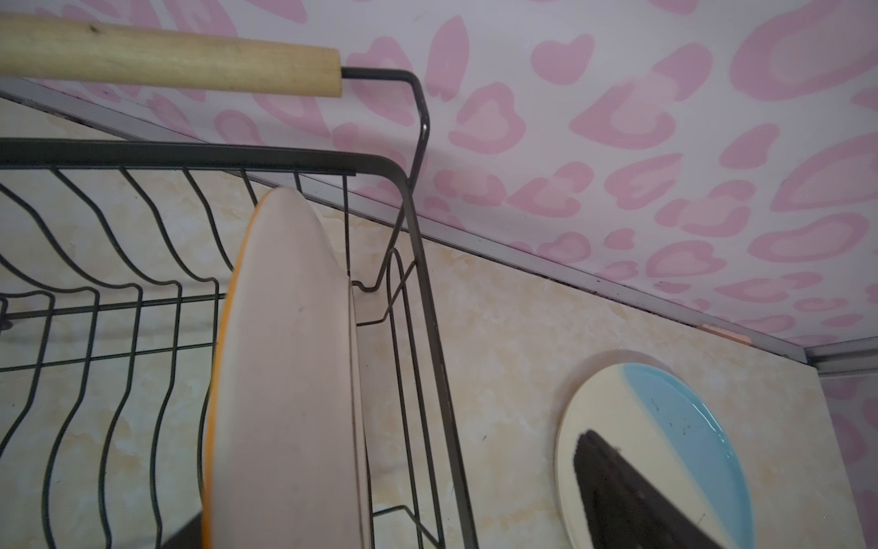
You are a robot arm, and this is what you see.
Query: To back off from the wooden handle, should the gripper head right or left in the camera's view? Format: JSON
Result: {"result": "right"}
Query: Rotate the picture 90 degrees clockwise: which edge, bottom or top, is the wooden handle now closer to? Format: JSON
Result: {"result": "top"}
